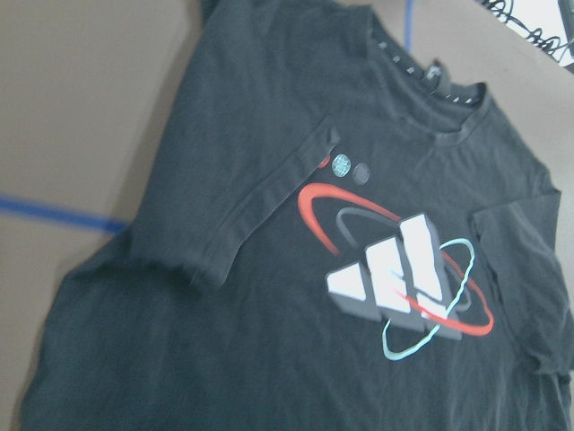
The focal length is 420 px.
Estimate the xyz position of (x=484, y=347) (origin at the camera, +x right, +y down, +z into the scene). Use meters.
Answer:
(0.203, 0.134, 0.429)

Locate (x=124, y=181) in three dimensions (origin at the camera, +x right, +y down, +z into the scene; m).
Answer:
(-0.108, -0.024, 0.276)

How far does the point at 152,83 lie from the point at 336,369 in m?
0.26

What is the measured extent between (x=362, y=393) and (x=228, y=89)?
264 mm

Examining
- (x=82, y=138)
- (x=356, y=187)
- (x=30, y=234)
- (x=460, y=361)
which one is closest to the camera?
(x=30, y=234)

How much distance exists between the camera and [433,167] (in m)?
0.44

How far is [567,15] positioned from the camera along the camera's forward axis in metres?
0.89

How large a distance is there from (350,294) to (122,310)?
182 mm

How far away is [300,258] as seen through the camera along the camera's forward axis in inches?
13.12

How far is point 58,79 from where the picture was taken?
0.27m

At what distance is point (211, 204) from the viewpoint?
294 millimetres

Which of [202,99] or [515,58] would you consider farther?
[515,58]

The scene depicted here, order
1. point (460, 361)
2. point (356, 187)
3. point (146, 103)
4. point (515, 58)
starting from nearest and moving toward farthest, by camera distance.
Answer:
point (146, 103)
point (356, 187)
point (460, 361)
point (515, 58)

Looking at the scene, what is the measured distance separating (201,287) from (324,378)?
12.1 cm

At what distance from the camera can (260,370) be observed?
29.6cm

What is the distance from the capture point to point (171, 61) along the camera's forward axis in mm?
311

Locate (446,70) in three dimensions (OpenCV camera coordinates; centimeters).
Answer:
(18.3, -17.0, 48.0)

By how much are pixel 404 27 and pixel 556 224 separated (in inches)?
12.52

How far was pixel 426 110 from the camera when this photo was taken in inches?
17.57

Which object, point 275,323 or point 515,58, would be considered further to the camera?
point 515,58

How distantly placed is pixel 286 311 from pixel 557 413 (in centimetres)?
36.9

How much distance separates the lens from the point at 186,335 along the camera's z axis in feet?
0.90

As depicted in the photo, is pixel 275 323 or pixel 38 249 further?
pixel 275 323
